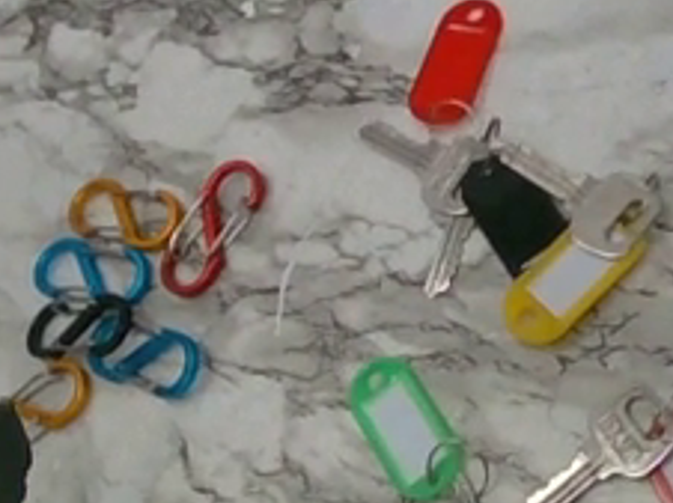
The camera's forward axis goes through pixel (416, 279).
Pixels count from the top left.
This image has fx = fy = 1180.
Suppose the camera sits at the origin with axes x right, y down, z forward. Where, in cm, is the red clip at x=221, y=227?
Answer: -6.7, -1.8, 40.2
